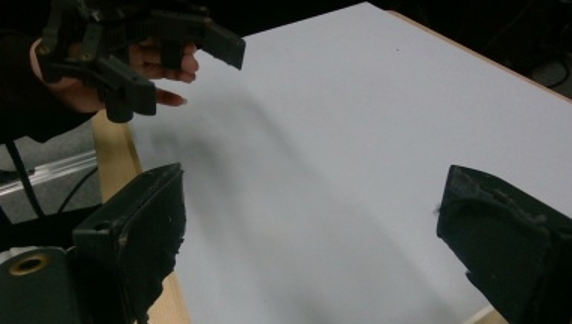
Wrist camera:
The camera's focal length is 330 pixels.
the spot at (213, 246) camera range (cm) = 29.5
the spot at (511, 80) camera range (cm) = 45.0
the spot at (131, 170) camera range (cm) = 38.7
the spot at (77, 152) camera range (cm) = 132.5
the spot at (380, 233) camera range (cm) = 29.7
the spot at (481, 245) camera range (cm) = 7.9
